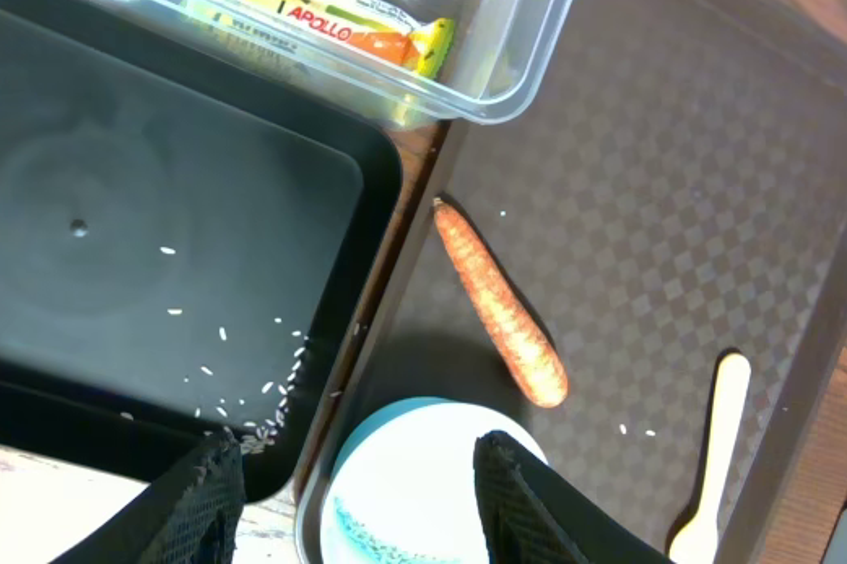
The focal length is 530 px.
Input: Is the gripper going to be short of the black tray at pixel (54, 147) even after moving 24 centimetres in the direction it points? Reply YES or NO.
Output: NO
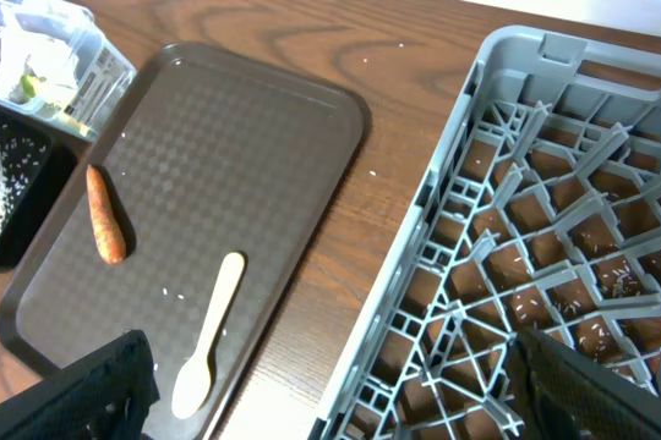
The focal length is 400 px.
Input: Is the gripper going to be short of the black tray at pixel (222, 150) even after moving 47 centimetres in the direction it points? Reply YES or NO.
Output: NO
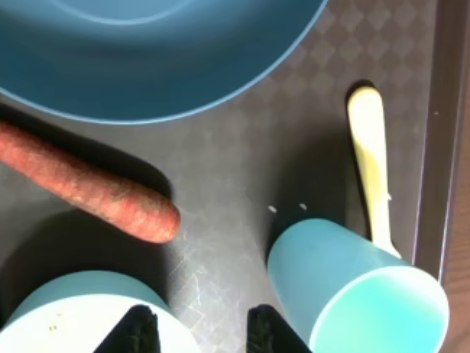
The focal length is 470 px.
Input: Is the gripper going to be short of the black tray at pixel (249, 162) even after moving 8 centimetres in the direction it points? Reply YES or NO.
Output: YES
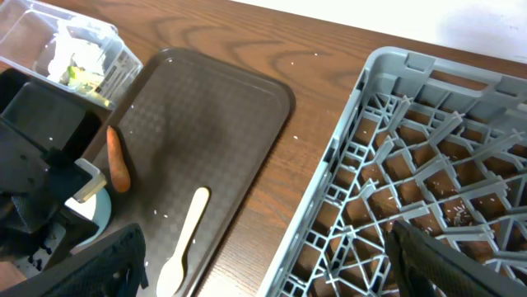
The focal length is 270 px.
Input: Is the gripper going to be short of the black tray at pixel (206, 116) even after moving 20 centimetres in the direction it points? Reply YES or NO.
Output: YES
